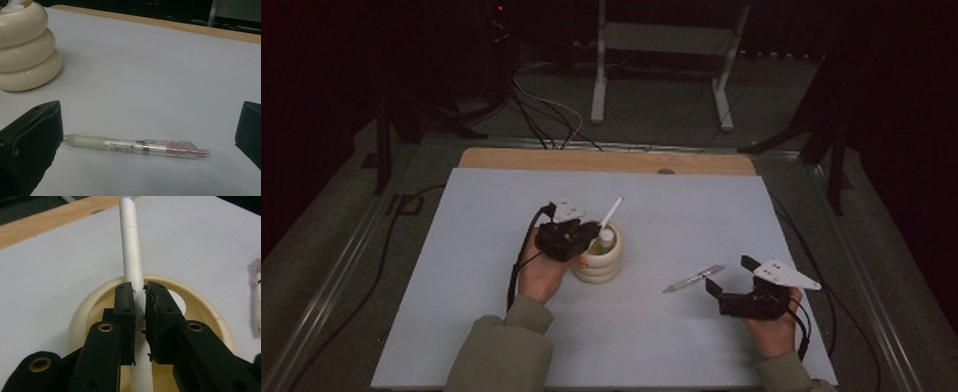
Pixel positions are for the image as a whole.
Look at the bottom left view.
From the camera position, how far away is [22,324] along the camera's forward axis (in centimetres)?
20.3

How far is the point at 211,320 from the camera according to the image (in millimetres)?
119

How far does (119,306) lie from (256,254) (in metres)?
0.34

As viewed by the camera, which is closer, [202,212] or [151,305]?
[151,305]

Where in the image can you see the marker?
[131, 244]

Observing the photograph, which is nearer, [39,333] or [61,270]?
[39,333]

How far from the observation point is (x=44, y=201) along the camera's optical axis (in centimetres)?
159.0

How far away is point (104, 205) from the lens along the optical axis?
42.3 cm

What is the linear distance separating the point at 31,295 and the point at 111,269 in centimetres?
11.1

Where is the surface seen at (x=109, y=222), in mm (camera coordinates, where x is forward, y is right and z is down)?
(344, -40, -133)

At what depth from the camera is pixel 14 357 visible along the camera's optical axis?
18.1 centimetres

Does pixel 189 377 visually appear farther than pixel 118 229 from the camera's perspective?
No

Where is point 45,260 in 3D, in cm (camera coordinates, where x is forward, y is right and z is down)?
(26.7, -12.4, -4.8)

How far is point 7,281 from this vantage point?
23.8cm

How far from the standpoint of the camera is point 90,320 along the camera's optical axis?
0.11 meters

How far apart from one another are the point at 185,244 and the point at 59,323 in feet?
0.79

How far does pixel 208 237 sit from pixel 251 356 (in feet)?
0.72

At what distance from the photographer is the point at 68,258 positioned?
27.5 centimetres
